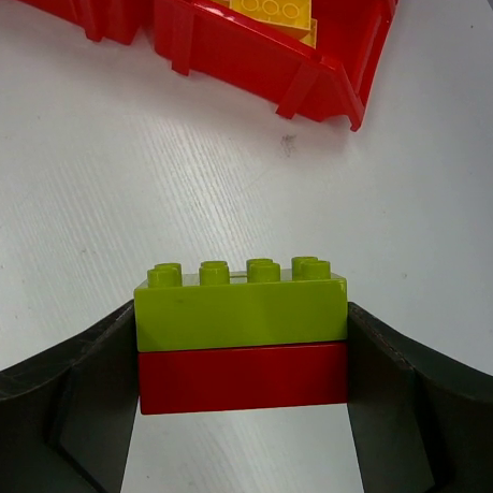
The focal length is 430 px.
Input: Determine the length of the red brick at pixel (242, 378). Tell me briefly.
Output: I'd say 6.2 centimeters.
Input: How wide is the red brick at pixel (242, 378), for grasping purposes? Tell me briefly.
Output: I'd put it at 1.9 centimeters.
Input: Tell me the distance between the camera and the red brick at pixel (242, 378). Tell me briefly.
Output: Looks like 12.5 centimeters.
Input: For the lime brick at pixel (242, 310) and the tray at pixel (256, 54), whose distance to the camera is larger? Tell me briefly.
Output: I think the tray.
